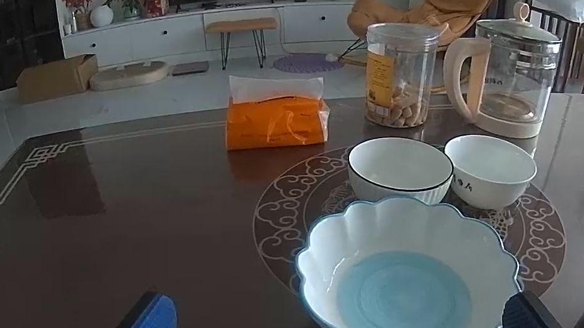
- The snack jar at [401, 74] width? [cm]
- Approximately 10.6cm.
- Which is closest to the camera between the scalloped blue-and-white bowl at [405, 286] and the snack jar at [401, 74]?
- The scalloped blue-and-white bowl, it seems.
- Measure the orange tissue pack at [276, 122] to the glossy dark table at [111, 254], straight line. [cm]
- 28.9cm or so.
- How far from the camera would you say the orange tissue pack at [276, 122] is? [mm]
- The depth is 542mm.
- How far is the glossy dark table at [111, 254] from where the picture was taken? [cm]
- 36.1cm or so.
